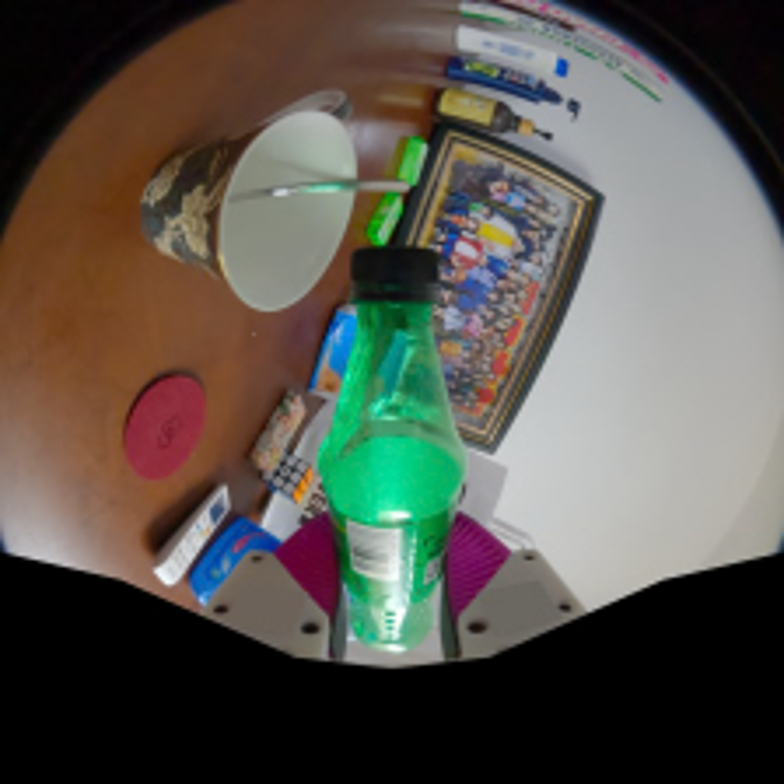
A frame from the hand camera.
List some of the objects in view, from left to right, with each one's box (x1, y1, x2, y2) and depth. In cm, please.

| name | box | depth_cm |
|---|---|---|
| red round coaster | [126, 374, 206, 480] | 18.4 |
| floral mug | [140, 91, 350, 276] | 8.1 |
| blue packet | [189, 518, 280, 606] | 33.1 |
| blue packet | [308, 304, 357, 392] | 41.9 |
| green highlighter | [368, 136, 427, 245] | 38.3 |
| framed group photo | [396, 122, 602, 452] | 47.7 |

